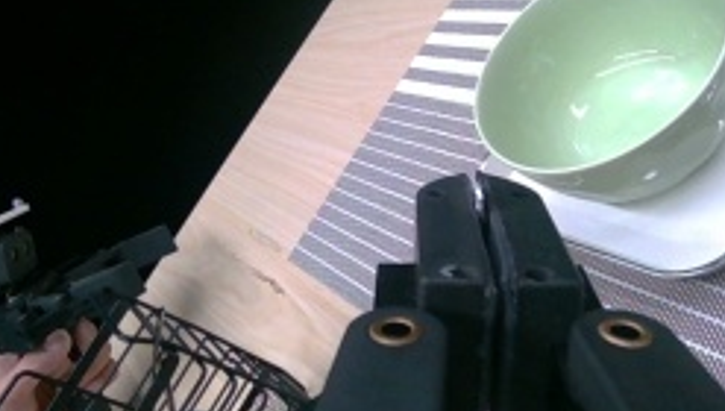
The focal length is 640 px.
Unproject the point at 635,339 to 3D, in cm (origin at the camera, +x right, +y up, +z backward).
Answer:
(3.0, -1.5, -6.9)

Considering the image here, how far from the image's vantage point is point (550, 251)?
3.27 inches

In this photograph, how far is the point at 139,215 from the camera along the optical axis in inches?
47.49

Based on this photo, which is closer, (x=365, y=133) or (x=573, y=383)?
(x=573, y=383)

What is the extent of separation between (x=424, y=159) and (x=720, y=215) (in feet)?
0.656

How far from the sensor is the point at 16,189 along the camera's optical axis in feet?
3.535

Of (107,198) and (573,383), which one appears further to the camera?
(107,198)

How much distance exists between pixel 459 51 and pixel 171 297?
0.323 meters

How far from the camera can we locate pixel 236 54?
4.052 ft

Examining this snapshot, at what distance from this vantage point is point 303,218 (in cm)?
49.0

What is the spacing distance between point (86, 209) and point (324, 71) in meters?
0.736

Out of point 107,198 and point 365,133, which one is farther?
point 107,198

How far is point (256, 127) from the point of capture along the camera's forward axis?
2.042ft

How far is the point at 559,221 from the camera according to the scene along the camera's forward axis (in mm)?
321

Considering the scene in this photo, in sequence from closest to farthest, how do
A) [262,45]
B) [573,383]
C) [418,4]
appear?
[573,383], [418,4], [262,45]

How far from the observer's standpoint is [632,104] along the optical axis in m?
0.312

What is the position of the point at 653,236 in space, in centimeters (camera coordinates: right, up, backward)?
(13.2, -1.4, -28.2)

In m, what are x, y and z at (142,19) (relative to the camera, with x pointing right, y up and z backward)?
(-0.380, 0.324, -1.119)

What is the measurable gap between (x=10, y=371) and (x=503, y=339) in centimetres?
45.9

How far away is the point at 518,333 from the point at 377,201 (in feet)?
1.186

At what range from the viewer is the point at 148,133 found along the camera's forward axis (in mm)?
1175

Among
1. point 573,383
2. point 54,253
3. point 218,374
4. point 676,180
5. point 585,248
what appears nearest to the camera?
point 573,383

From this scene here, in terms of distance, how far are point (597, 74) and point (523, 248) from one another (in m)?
0.272
